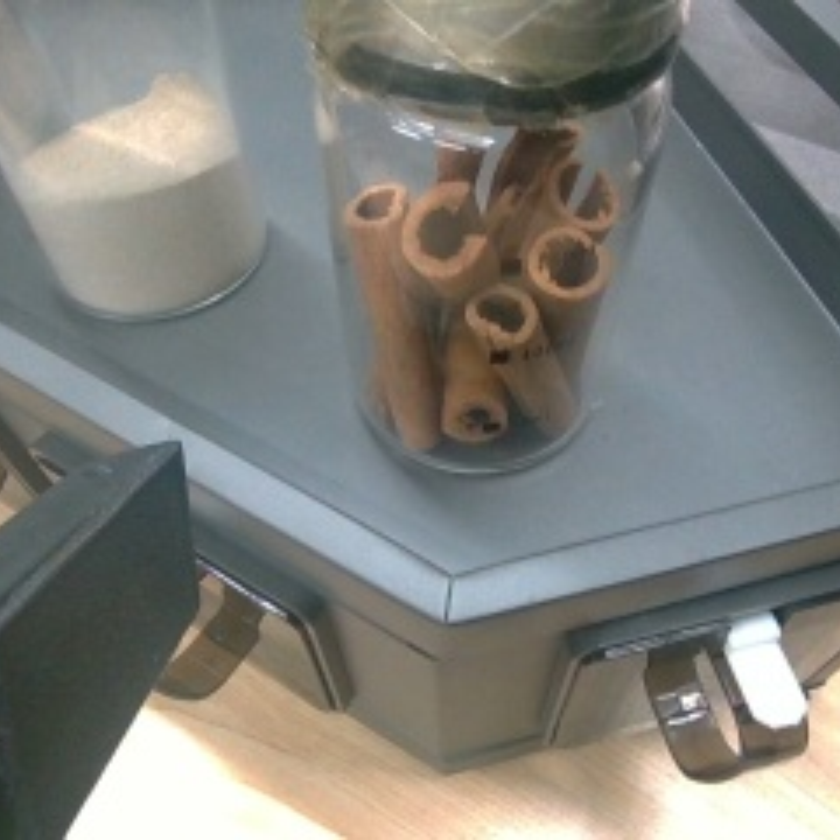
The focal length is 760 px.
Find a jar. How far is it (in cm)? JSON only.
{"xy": [495, 96], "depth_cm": 9.2}
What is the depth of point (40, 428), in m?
0.173
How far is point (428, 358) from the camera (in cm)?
13.6
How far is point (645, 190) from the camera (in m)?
0.121
